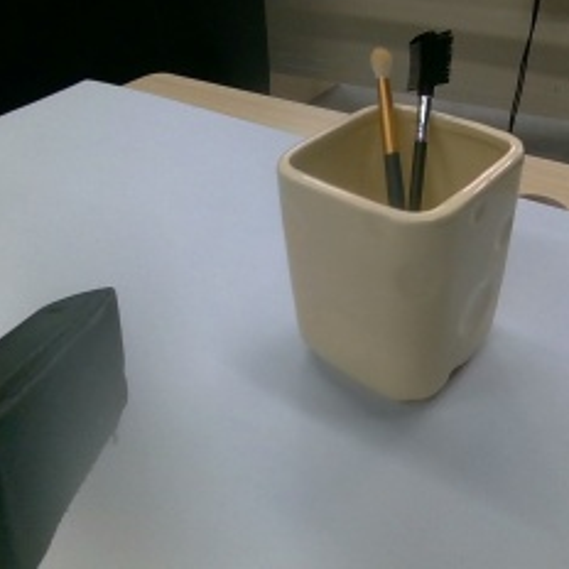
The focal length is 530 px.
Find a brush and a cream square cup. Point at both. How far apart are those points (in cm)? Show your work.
Brush: pixel (430, 45), depth ≈ 24.3 cm
Cream square cup: pixel (396, 268), depth ≈ 19.7 cm
Gap in the image plane ≈ 10.5 cm
Depth gap = 24.3 - 19.7 = 4.6 cm
Total distance = √(gap in the image plane² + depth gap²) = √(10.5² + 4.6²) = 11.5 cm
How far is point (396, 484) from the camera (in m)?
0.23
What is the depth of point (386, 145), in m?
0.25
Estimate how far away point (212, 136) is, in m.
0.50
